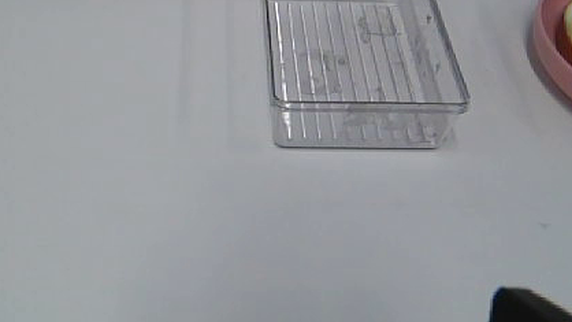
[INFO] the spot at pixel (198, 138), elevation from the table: 0.0 cm
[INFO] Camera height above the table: 35.7 cm
